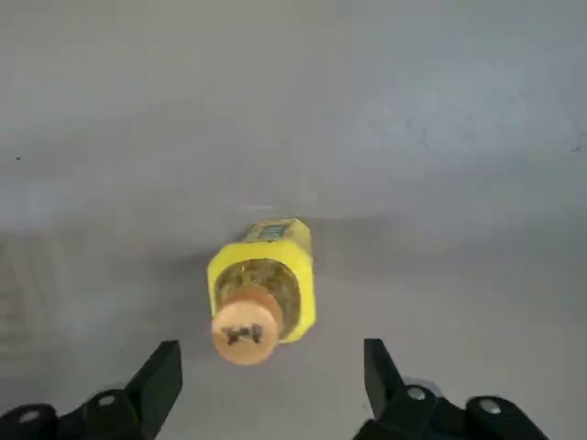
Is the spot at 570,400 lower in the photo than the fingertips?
Yes.
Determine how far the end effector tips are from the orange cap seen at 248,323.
My estimate: 1.7 cm.
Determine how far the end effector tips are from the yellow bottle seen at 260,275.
My estimate: 3.9 cm.
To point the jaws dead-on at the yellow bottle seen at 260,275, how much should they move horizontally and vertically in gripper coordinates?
Move the gripper 0.9 cm left and 2.4 cm up.
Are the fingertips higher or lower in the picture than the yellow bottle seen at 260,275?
The fingertips are lower in the picture.
